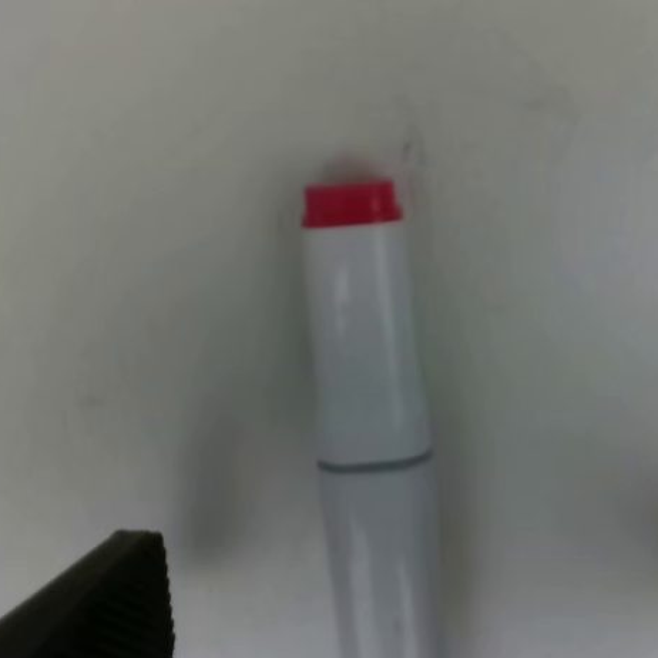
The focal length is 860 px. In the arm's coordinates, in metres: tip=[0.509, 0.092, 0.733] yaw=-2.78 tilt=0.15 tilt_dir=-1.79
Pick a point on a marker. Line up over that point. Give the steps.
Marker: pixel (372, 470)
Spot straight below the gripper: (442, 538)
Gap right in the picture ≈ -0.010 m
Gap up in the picture ≈ 0.012 m
Picture right, in the arm's axes = (cos(yaw), sin(yaw)) = (cos(-2.78), sin(-2.78)) = (-0.935, -0.354)
Picture up, in the arm's axes = (-sin(yaw), cos(yaw)) = (0.354, -0.935)
Move = gap right · picture right + gap up · picture up = -0.010 · (-0.935, -0.354) + 0.012 · (0.354, -0.935) = (0.014, -0.008) m
New position = tip + move = (0.509, 0.092) + (0.014, -0.008) = (0.523, 0.084) m
Length of the move = √(0.014² + (-0.008)²) = 0.016 m
Already lined up (within 0.02 m)? 0.016 < 0.02, so yes
